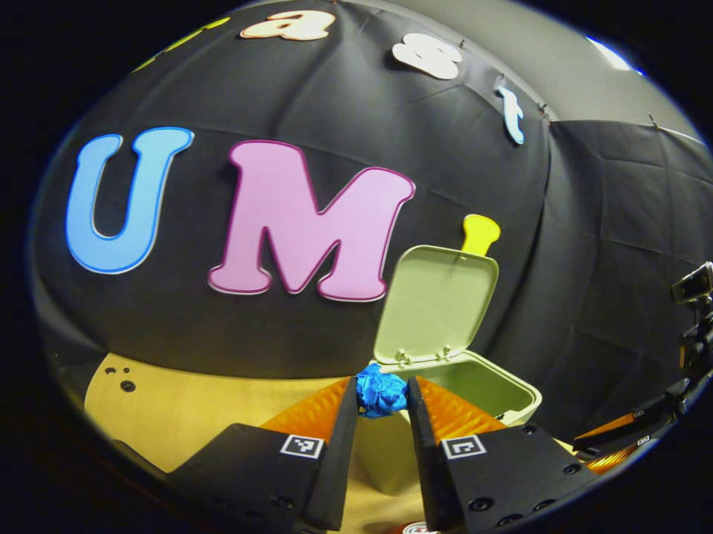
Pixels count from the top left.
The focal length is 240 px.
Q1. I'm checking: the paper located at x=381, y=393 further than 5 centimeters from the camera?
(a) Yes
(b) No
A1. a

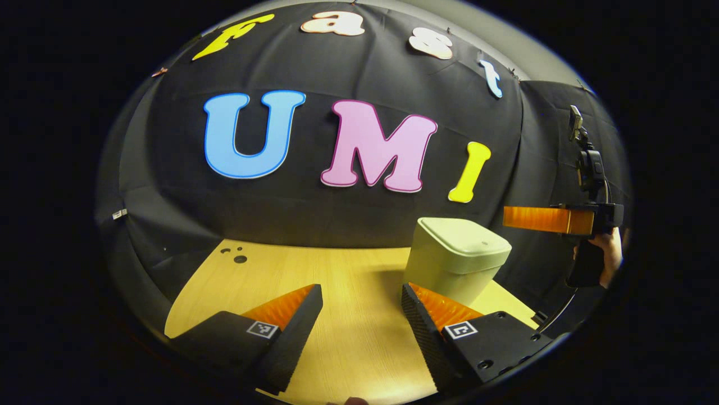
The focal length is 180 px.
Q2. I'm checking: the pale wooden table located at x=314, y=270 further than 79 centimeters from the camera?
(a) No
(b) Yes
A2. a

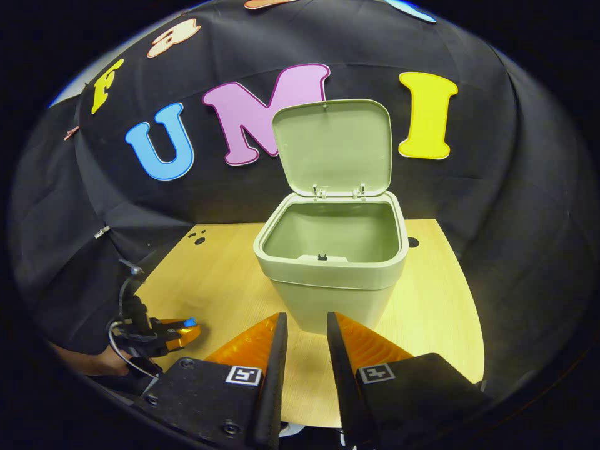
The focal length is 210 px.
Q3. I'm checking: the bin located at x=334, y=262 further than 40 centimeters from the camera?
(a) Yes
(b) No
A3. b

